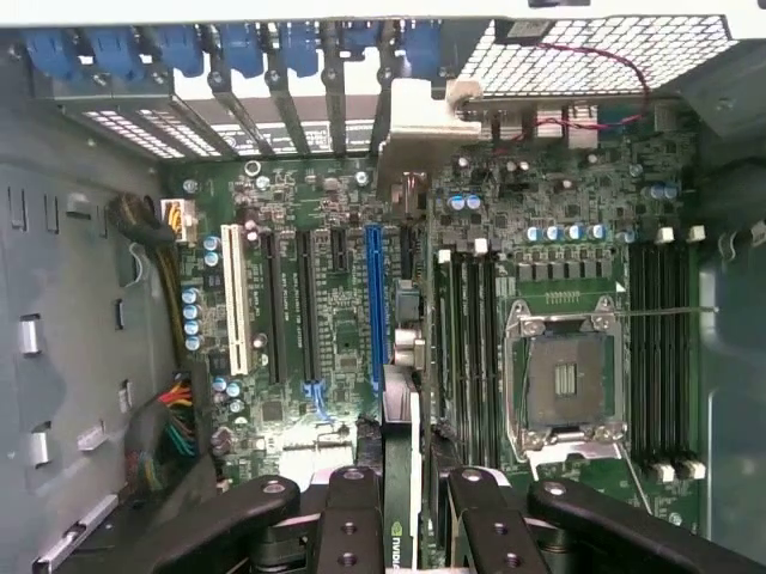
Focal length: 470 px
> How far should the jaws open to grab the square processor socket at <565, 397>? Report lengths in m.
~0.049 metres.
